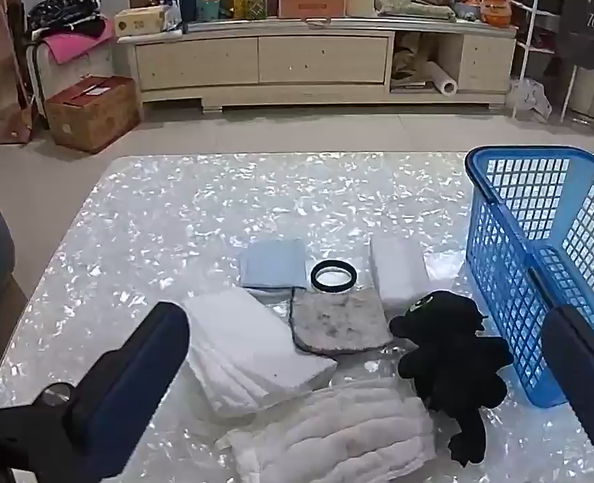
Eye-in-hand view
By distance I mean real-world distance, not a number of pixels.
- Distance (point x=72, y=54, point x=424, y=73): 1.64 meters
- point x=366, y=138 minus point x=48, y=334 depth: 1.18 meters
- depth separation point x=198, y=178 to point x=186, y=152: 0.92 meters
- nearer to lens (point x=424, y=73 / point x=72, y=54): Point x=72, y=54
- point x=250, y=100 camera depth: 1.71 meters
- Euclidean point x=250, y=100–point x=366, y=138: 0.53 meters
